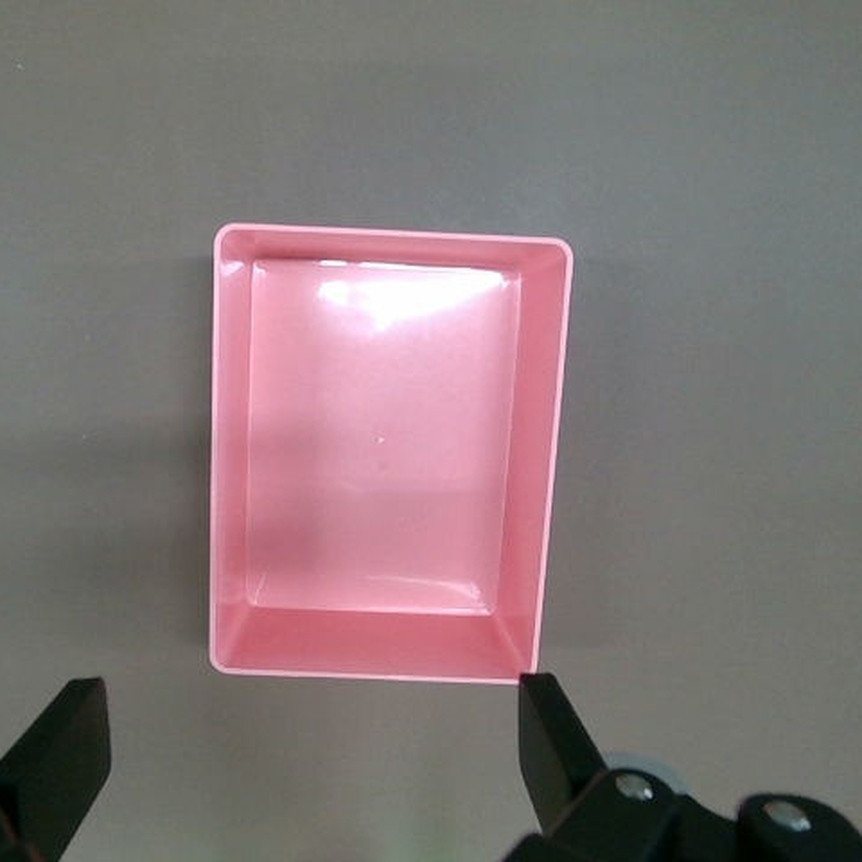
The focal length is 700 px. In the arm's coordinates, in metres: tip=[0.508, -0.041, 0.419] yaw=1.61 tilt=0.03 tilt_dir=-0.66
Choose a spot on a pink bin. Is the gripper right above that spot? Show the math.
Pink bin: at (388, 360)
Spot straight below the gripper: (351, 434)
Error right in the picture ≈ 0.030 m
Error up in the picture ≈ 0.063 m
Picture right, in the arm's axes = (cos(yaw), sin(yaw)) = (cos(1.61), sin(1.61)) = (-0.039, 0.999)
Picture up, in the arm's axes = (-sin(yaw), cos(yaw)) = (-0.999, -0.039)
Move = error right · picture right + error up · picture up = 0.030 · (-0.039, 0.999) + 0.063 · (-0.999, -0.039) = (-0.064, 0.028) m
Target = tip + move = (0.508, -0.041) + (-0.064, 0.028) = (0.444, -0.013) m
Distance to move = √((-0.064)² + 0.028²) = 0.070 m
Lined up (within 0.02 m)? 0.070 ≥ 0.02, so no
